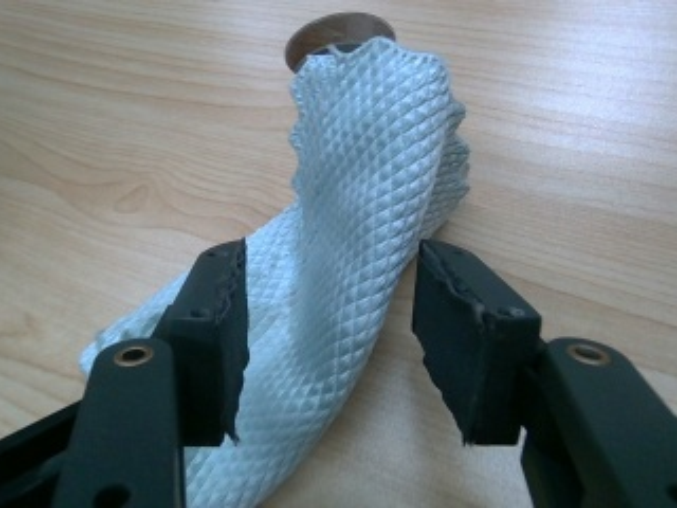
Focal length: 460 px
What distance is there between point (56, 327) and point (225, 333) in centimetres? 10.8 cm.
What depth would a depth sensor at the camera report for point (56, 327) in centimetres? 14.7 cm.
If I'm looking through this camera, how far away is point (225, 333) in centimetres? 7.2 cm.
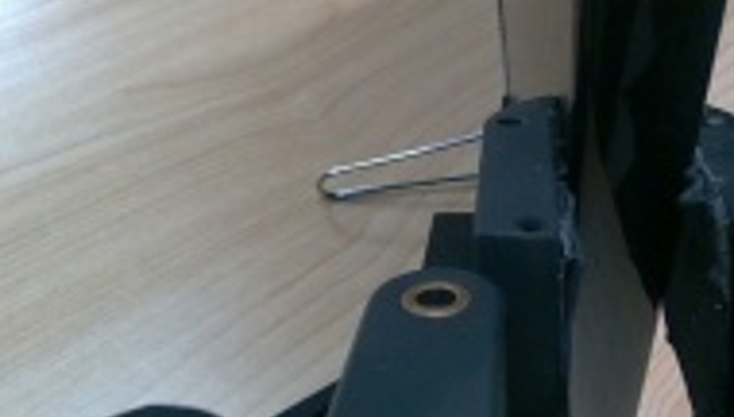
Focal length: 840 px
What distance is there between point (662, 279) and point (365, 175) in centimetres? 22.8 cm.
What depth would a depth sensor at the camera report for point (198, 1) in centimetres? 35.6 cm.
If I'm looking through this camera, how far away is point (365, 175) in centimetres? 31.7 cm.
